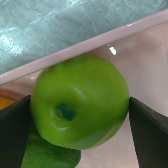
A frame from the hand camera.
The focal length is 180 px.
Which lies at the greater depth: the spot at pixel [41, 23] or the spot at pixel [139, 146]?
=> the spot at pixel [41, 23]
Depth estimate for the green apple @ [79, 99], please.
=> 0.111 m
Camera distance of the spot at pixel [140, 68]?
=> 0.180 m
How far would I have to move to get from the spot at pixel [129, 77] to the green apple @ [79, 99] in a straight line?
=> 0.089 m
